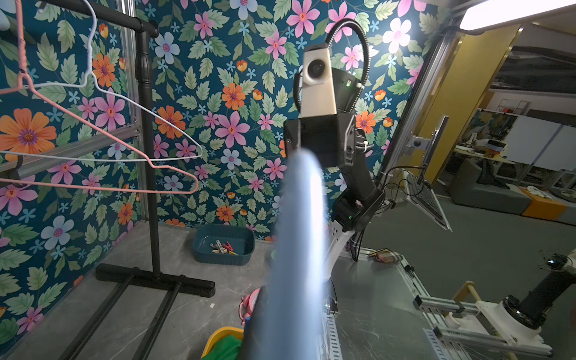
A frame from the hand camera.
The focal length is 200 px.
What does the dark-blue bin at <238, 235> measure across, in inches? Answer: 6.8 in
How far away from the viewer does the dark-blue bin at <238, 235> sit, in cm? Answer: 93.9 cm
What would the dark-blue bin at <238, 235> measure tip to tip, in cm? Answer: 25.9 cm
